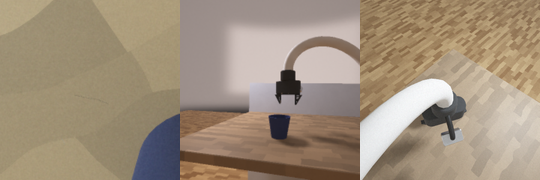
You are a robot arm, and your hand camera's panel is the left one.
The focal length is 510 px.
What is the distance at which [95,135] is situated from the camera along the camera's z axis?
0.744 feet

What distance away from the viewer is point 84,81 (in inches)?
8.35

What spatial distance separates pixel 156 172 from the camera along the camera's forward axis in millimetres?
184

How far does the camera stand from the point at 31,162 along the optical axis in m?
0.238

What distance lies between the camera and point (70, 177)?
0.792ft

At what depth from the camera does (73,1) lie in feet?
0.634
